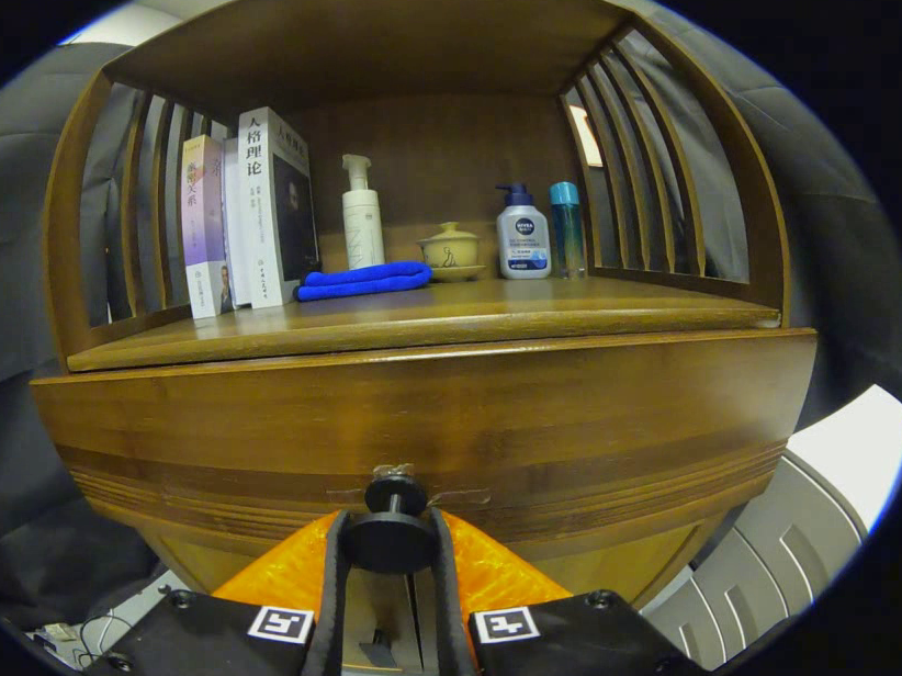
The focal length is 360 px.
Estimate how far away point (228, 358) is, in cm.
17.2
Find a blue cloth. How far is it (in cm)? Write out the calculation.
Location: (386, 277)
Opposite edges: (297, 288), (432, 271)
Size in pixels = sqrt((432 - 297)^2 + (288 - 271)^2) = 136 px
Physical size: about 13.6 cm
Distance = focal length * physical size / size in pixels = 360 * 13.6 / 136 = 36.0 cm
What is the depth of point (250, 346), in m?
0.169
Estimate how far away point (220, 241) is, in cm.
32.5
